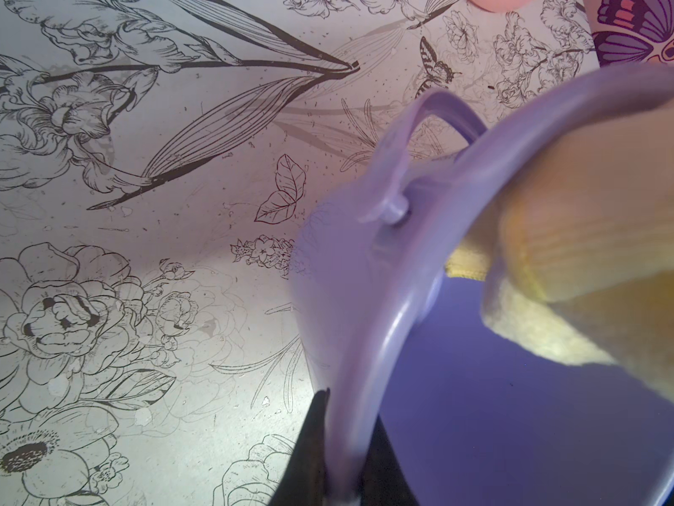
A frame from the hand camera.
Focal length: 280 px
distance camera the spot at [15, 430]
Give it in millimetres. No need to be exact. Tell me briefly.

192 mm or so.

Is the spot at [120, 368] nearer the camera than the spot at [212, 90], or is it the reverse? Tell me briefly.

Going with the spot at [120, 368].

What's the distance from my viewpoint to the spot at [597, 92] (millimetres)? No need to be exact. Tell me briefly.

Roughly 65 mm from the viewpoint.

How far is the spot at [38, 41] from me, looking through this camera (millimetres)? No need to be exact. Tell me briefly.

Around 212 mm.

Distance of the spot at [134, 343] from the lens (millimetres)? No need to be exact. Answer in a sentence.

It's 217 mm away.

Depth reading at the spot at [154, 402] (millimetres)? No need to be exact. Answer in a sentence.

The camera is 218 mm from the spot at [154, 402].

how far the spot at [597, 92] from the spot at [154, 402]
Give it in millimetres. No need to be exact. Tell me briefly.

Roughly 287 mm in a straight line.

